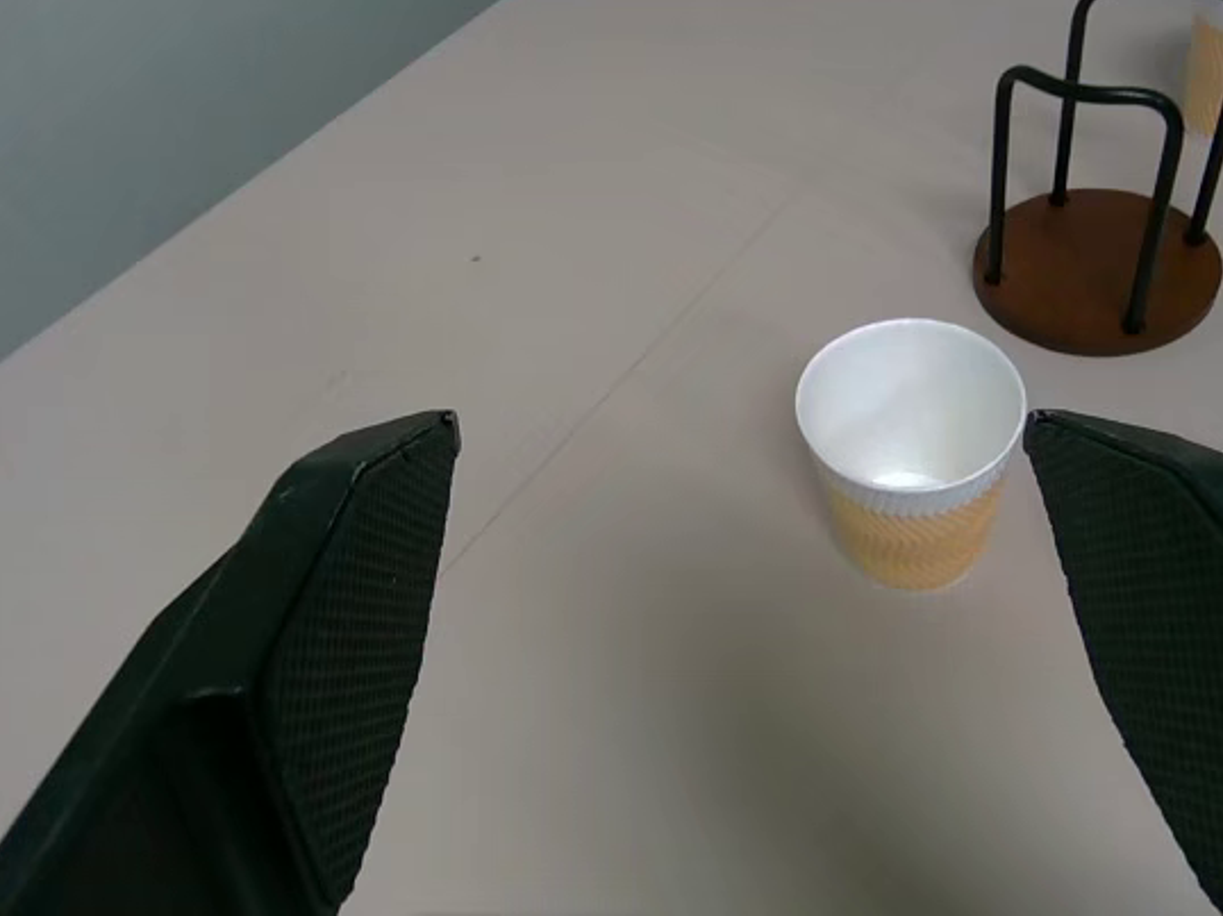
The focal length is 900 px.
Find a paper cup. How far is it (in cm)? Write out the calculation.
Location: (910, 405)
Opposite edges: (860, 564), (937, 321)
Apparent size = √((937 - 860)² + (564 - 321)²) = 255 px
Actual size ≈ 9.1 cm
Distance = focal length · actual size / apparent size = 900 · 9.1 / 255 = 32.1 cm
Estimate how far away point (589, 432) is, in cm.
42.5
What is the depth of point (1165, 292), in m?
0.388
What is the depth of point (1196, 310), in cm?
37.6
